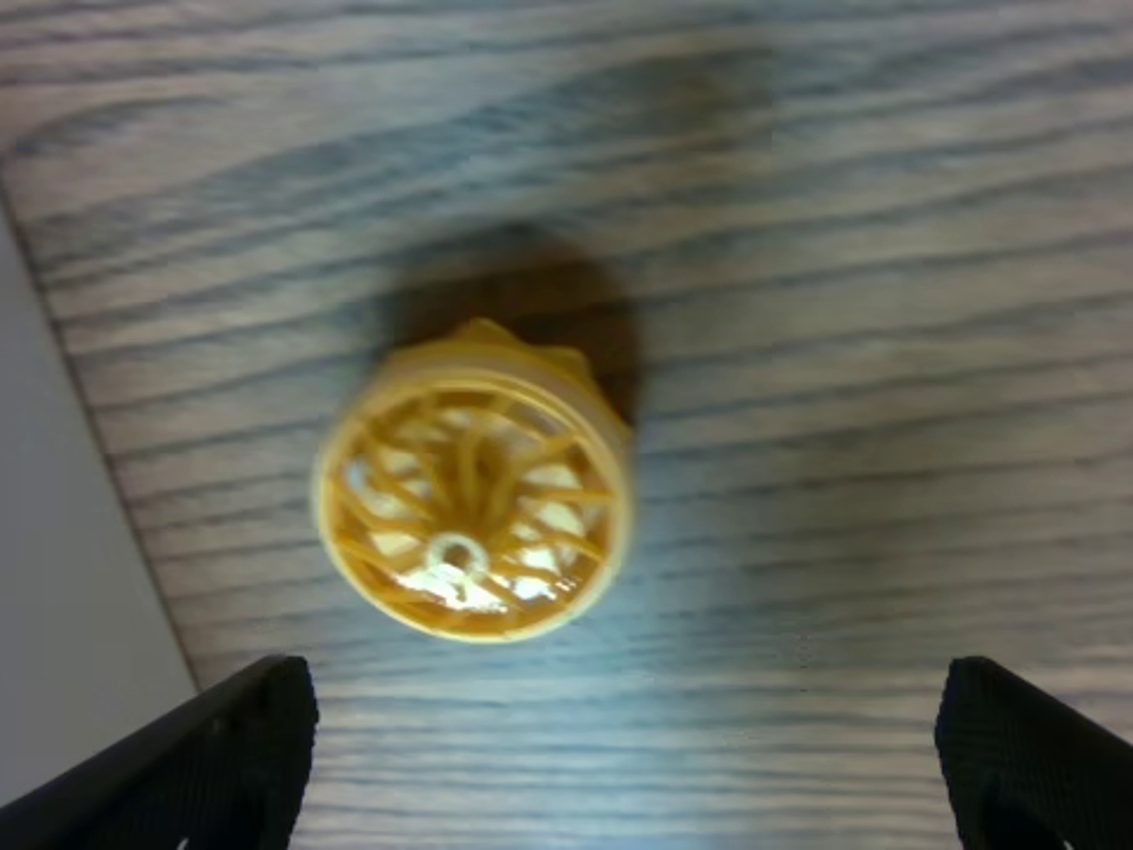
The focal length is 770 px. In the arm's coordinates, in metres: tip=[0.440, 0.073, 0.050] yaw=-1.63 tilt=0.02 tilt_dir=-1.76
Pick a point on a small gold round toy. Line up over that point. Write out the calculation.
Small gold round toy: at (475, 515)
Going straight down, the gripper lands at: (610, 557)
Error right in the image ≈ -0.020 m
Error up in the image ≈ 0.012 m
Image right, in the arm's axes = (cos(yaw), sin(yaw)) = (cos(-1.63), sin(-1.63)) = (-0.059, -0.998)
Image up, in the arm's axes = (-sin(yaw), cos(yaw)) = (0.998, -0.059)
Move = error right · image right + error up · image up = -0.020 · (-0.059, -0.998) + 0.012 · (0.998, -0.059) = (0.013, 0.019) m
Target = tip + move = (0.440, 0.073) + (0.013, 0.019) = (0.453, 0.092) m
Length of the move = √(0.013² + 0.019²) = 0.023 m
Lined up before the move (within 0.02 m)? 0.023 ≥ 0.02, so no
